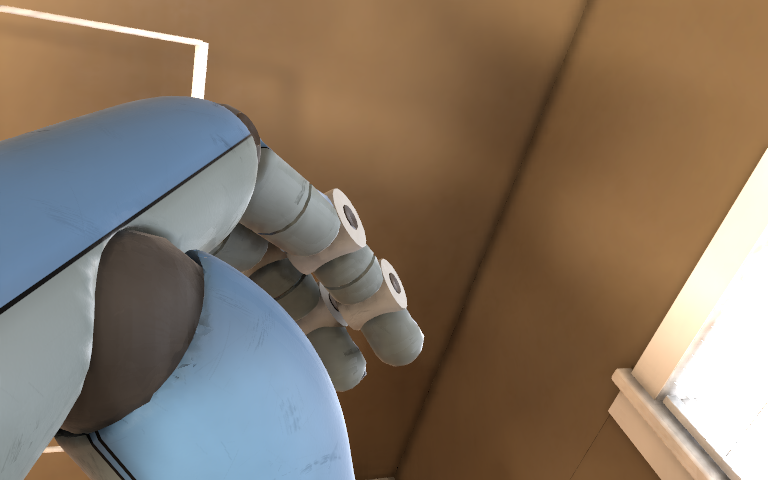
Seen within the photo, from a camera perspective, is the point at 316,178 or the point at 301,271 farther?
the point at 316,178

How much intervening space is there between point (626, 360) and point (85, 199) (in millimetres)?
1050

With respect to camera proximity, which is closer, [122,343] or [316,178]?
[122,343]

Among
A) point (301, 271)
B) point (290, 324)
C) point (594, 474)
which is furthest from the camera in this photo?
point (594, 474)

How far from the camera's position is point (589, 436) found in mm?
1106

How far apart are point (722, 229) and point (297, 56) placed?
699 mm

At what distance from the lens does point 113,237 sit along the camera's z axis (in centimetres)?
11.6

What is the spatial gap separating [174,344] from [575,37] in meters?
1.224

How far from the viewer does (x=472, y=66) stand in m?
1.169

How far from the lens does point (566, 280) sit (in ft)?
3.880

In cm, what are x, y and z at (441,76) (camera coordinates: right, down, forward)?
(10.5, -29.8, 116.1)

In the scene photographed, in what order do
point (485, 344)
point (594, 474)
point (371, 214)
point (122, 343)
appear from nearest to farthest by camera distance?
point (122, 343) < point (594, 474) < point (371, 214) < point (485, 344)

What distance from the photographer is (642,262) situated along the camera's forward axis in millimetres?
1019

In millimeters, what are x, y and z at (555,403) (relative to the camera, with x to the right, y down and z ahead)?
(321, 306, 1192)

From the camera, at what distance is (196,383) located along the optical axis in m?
0.111

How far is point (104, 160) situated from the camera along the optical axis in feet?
0.399

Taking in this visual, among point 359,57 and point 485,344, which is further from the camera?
point 485,344

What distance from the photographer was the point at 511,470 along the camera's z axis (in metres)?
1.304

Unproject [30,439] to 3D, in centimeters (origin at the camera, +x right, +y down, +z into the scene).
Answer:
(-4.9, 2.8, 8.8)

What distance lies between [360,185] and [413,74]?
234mm

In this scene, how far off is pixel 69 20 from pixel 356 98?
54.6cm

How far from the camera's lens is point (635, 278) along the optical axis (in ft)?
3.381

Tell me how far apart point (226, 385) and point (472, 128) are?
1173mm
